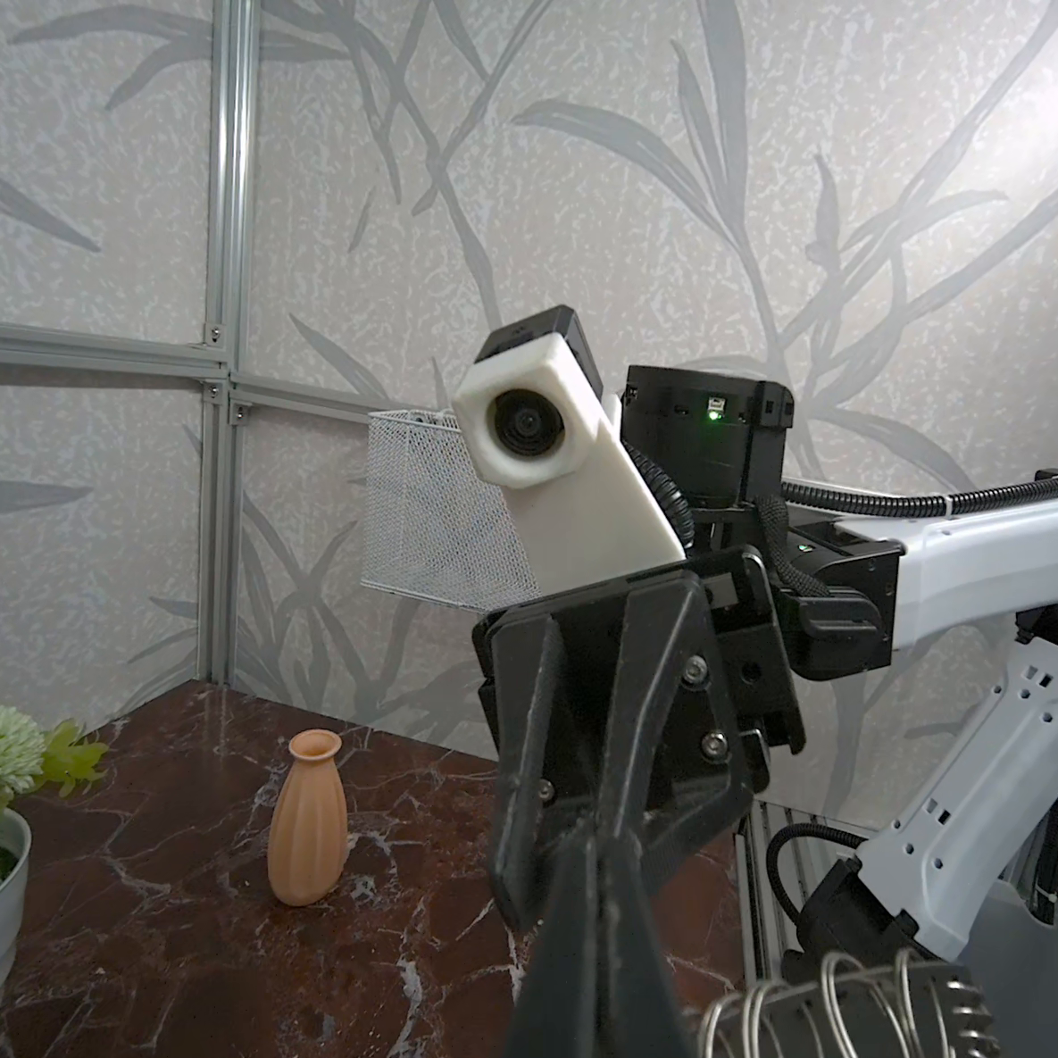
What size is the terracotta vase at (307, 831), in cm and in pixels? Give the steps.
Real size ≈ 13.2 cm
Edge pixels: (307, 730), (307, 903)
Size in pixels = 903 − 730 = 173 px
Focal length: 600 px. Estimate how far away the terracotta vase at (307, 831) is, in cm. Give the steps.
Distance = focal length × real size / size in pixels = 600 × 13.2 / 173 = 45.8 cm
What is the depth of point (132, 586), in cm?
70.2
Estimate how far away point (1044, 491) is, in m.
0.344
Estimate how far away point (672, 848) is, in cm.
14.1
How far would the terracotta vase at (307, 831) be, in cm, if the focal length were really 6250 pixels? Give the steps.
Distance = focal length × real size / size in pixels = 6250 × 13.2 / 173 = 476.9 cm
